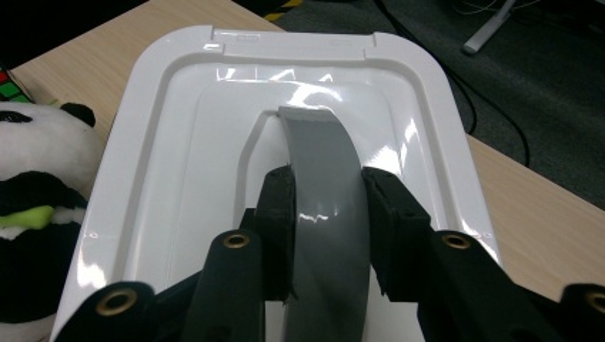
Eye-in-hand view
The estimated depth of the point at <464, 225> from the camera is 16.4 cm.
The 3D distance between the point at <464, 225> and the white lid at pixel <193, 143> comes to 16.3 cm.
The depth of the white lid at pixel <193, 143> is 19.2 cm.
